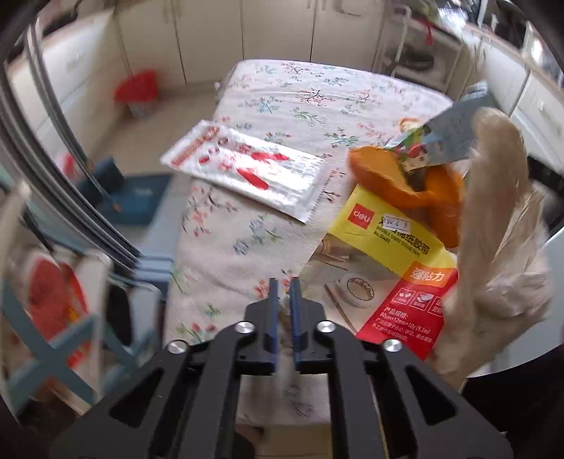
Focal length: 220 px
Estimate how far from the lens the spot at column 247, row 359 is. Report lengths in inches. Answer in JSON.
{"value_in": 2.6}

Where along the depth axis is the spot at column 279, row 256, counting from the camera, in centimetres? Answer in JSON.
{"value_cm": 14.5}

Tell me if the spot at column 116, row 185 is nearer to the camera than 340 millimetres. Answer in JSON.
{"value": false}

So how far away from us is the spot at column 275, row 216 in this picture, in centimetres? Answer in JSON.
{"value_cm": 16.0}

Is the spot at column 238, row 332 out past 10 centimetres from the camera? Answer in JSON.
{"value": false}

